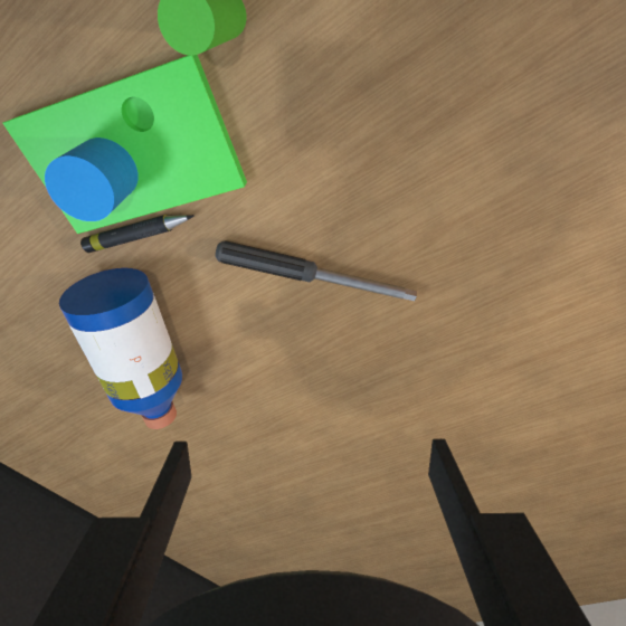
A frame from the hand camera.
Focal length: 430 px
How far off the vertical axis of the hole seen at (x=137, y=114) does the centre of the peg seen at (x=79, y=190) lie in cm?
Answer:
5 centimetres
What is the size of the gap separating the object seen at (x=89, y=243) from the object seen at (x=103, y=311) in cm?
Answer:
2 centimetres
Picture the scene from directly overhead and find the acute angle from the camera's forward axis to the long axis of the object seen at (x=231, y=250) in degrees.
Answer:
80 degrees
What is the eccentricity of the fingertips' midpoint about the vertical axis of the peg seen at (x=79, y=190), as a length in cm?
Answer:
15 centimetres
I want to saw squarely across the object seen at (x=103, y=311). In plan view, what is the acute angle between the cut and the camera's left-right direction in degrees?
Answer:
8 degrees
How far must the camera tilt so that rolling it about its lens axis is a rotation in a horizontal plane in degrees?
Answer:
37 degrees
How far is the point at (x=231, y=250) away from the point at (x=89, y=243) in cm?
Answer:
11 centimetres
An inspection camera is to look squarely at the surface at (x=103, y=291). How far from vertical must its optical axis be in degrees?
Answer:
90 degrees
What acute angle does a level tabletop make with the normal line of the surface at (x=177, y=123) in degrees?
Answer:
90 degrees
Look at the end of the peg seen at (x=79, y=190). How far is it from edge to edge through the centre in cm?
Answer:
4 centimetres
